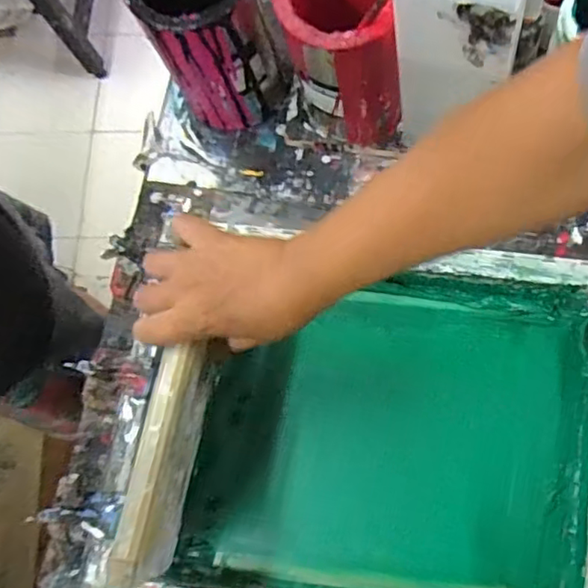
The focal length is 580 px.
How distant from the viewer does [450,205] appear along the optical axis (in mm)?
334

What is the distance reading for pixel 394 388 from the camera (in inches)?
21.60

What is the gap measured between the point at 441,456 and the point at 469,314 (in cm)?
14.3

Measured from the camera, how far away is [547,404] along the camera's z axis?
19.90 inches

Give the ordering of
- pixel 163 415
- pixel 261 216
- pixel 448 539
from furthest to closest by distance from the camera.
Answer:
pixel 261 216 → pixel 448 539 → pixel 163 415

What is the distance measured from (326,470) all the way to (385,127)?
0.34 meters

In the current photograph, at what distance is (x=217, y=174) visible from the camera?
0.66 m

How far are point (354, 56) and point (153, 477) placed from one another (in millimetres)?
367

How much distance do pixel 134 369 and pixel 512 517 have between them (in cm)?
37.1

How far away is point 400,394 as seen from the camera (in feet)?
1.79

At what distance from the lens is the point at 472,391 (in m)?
0.53

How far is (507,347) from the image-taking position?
531mm

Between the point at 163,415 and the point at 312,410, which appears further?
the point at 312,410

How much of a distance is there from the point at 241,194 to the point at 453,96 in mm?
243

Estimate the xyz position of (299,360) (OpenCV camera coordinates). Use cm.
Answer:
(0.9, 6.7, 56.6)

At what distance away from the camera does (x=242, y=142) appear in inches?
26.21

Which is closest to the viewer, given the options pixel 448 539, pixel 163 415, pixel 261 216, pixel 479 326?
pixel 163 415

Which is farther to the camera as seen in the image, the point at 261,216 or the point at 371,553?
the point at 261,216

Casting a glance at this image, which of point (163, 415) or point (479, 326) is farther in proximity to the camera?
point (479, 326)

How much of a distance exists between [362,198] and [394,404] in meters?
0.25

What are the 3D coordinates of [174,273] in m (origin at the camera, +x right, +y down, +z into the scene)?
(-0.082, -0.012, 0.458)

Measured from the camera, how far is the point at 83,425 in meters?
0.60

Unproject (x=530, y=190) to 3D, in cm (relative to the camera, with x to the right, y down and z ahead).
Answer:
(13.3, -5.8, 31.1)
